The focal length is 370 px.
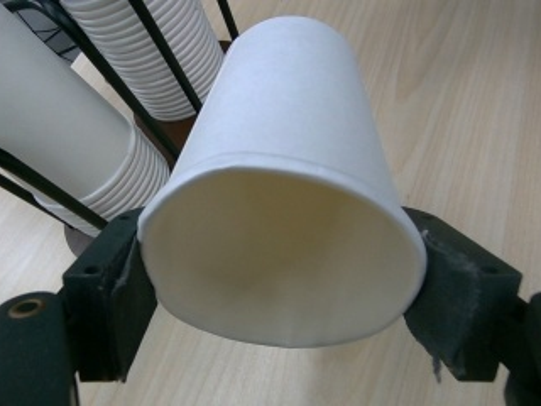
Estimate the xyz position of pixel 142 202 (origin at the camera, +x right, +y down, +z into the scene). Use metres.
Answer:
(-0.079, 0.000, 0.220)

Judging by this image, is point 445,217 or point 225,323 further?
point 445,217

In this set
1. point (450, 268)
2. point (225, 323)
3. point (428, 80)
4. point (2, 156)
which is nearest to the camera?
point (450, 268)

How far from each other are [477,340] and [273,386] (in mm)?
134

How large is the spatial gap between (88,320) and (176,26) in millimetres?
201

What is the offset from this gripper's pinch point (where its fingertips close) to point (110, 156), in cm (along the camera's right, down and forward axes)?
(-8.7, -3.3, 7.8)

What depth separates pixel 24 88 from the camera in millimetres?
149

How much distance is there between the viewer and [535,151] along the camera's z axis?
7.95 inches

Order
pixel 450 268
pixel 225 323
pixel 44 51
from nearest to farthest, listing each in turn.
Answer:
pixel 450 268, pixel 225 323, pixel 44 51

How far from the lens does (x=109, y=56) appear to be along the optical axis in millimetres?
226

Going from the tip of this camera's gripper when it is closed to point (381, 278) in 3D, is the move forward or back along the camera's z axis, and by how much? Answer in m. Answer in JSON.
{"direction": "back", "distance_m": 0.037}

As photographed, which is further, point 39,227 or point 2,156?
point 39,227

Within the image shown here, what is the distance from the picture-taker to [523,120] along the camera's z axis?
212 mm

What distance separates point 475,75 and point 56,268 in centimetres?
30.4

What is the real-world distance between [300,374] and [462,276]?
0.133 meters

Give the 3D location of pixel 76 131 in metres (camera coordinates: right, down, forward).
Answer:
(-0.095, -0.035, 0.173)

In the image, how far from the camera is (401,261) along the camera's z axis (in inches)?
2.83

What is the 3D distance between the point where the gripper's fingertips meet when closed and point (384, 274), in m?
0.045

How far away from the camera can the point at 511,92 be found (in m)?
0.223

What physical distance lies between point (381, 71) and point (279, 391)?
210mm

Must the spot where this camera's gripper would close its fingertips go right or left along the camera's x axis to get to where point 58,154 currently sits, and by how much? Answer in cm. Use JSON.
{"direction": "left", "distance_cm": 10.4}

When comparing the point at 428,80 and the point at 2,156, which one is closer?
the point at 2,156

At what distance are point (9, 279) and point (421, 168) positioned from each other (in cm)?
28.9

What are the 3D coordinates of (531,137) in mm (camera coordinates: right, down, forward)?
(139, -35, 206)

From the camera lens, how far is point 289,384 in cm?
17.5

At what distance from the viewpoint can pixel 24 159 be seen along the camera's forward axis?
163mm

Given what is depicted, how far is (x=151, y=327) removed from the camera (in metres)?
0.207
